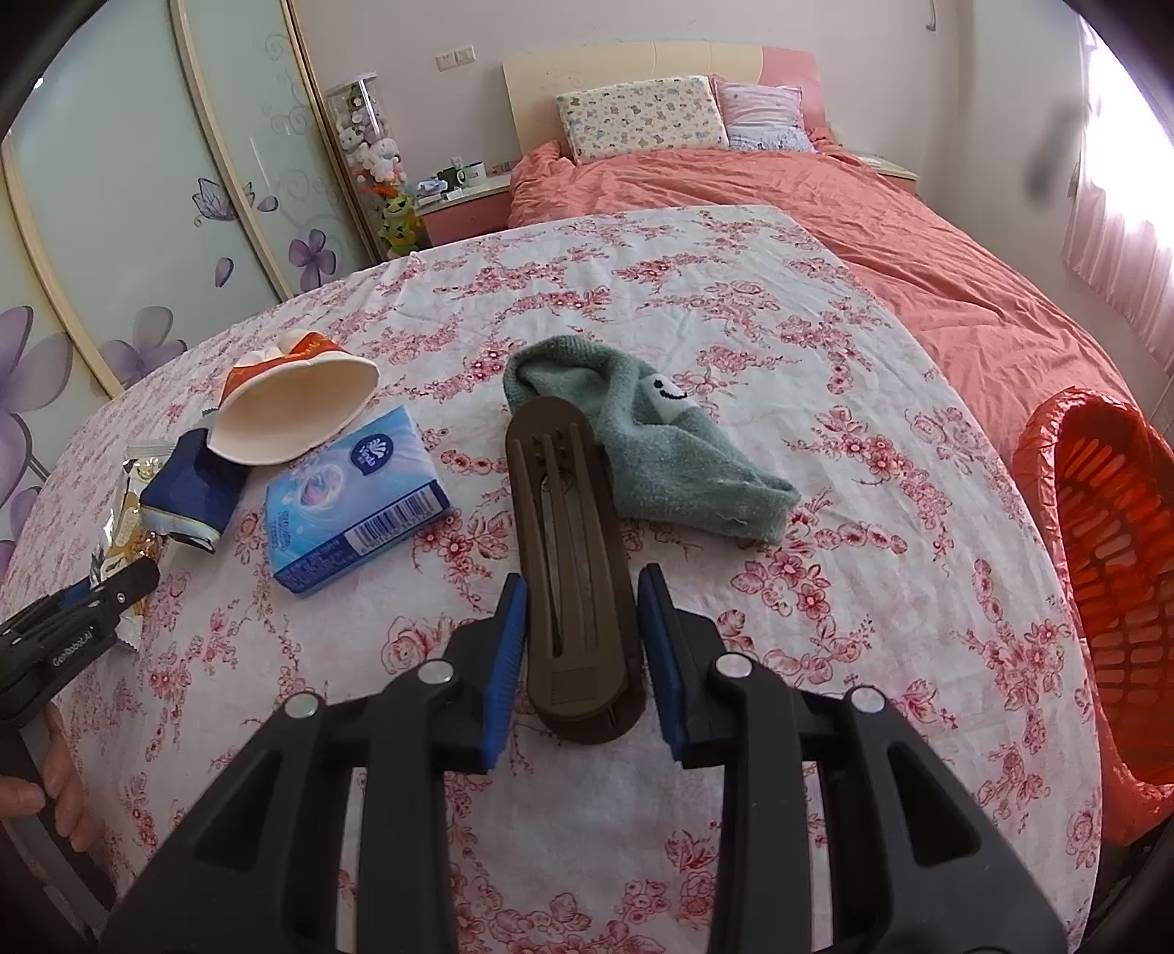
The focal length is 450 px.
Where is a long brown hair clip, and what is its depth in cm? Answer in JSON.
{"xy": [572, 528], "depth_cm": 12.7}
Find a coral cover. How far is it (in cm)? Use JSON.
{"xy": [880, 220], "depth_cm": 91.7}
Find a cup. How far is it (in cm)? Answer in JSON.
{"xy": [293, 411], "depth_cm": 18.1}
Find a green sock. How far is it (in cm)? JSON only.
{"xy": [660, 440], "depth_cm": 13.2}
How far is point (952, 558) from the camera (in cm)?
11.4
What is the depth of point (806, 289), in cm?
22.1
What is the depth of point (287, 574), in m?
0.13
